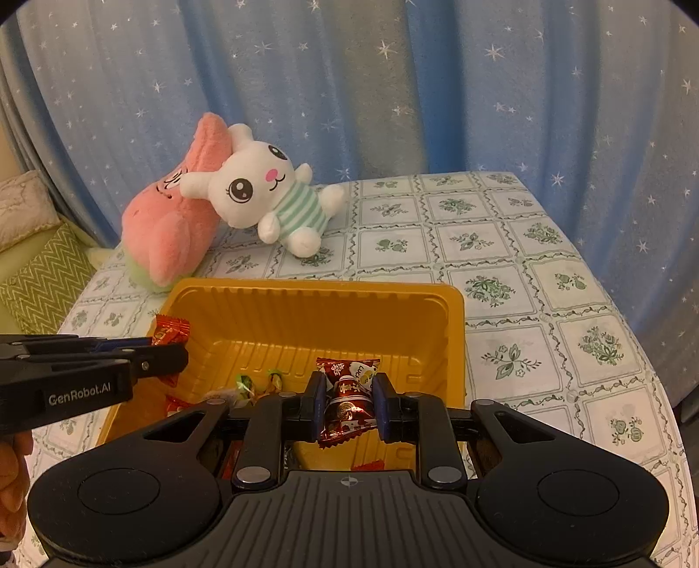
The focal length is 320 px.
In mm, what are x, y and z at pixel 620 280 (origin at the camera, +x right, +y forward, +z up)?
(640, 570, 52)

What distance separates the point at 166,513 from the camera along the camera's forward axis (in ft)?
0.13

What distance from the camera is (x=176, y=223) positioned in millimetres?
336

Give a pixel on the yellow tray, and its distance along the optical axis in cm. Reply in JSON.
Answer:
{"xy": [306, 306], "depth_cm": 27.1}

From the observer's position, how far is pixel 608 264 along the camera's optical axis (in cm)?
58.0

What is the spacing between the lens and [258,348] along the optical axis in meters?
0.31

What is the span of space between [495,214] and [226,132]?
0.37 metres

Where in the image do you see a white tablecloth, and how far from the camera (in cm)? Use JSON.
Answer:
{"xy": [503, 245], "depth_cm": 36.3}

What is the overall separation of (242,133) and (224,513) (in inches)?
16.68

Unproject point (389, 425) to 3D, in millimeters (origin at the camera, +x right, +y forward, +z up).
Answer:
(12, 91, -36)

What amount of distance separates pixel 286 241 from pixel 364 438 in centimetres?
24.4

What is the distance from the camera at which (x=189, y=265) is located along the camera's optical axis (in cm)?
35.5

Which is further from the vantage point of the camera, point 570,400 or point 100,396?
point 570,400

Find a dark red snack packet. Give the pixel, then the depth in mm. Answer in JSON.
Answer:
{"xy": [347, 396], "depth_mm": 130}

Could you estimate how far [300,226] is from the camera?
379 mm

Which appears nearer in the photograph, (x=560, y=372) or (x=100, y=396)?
(x=100, y=396)

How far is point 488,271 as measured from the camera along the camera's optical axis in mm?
338

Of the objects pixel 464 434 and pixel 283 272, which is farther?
pixel 283 272

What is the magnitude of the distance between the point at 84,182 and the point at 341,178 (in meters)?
1.03

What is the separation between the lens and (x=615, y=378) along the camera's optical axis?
22.0 cm
